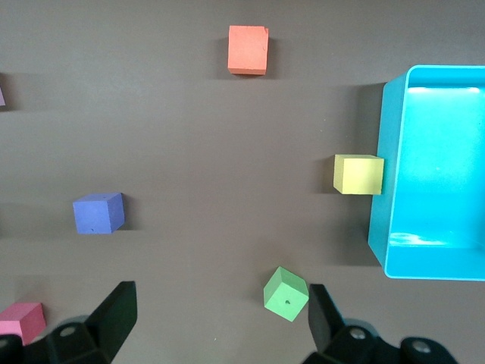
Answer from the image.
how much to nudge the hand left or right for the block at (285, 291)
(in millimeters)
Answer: Right by 87 millimeters.
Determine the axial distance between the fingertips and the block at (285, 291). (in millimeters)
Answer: Around 340 millimeters.
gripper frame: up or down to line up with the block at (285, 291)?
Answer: Down.
